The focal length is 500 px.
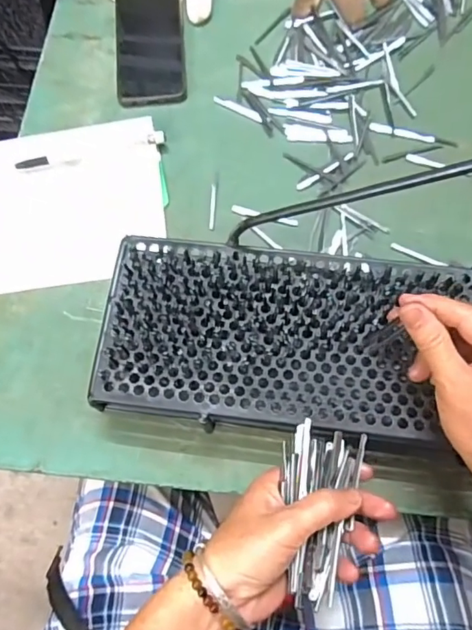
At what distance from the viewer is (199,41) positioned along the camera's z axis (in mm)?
590

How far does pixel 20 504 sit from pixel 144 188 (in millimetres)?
807

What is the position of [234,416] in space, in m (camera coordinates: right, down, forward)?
(-0.001, 0.076, 0.380)

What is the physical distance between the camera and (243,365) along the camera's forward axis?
39.1cm

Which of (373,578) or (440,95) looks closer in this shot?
(373,578)

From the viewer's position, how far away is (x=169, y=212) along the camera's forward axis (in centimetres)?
52.2

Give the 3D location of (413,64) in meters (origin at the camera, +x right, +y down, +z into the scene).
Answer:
(0.200, -0.281, 0.568)

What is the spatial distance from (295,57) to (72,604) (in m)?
0.603

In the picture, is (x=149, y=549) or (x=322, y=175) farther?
(x=322, y=175)

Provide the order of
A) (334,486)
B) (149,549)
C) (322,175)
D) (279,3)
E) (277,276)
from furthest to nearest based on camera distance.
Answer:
(279,3) → (322,175) → (149,549) → (277,276) → (334,486)

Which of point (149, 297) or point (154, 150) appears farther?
point (154, 150)

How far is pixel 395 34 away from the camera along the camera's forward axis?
1.904 ft

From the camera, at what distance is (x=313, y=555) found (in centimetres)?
31.8

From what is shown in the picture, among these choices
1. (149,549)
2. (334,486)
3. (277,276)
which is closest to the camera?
(334,486)

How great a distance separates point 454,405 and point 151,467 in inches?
10.00

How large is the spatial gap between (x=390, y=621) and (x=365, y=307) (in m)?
0.261

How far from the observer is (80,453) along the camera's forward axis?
44.7 cm

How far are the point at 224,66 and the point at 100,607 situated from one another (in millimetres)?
565

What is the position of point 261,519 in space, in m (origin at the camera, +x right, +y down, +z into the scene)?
(0.016, 0.129, 0.317)

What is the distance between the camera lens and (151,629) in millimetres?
296

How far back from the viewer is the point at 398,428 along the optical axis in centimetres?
36.9

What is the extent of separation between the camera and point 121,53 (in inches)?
22.87

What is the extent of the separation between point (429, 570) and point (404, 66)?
516 millimetres
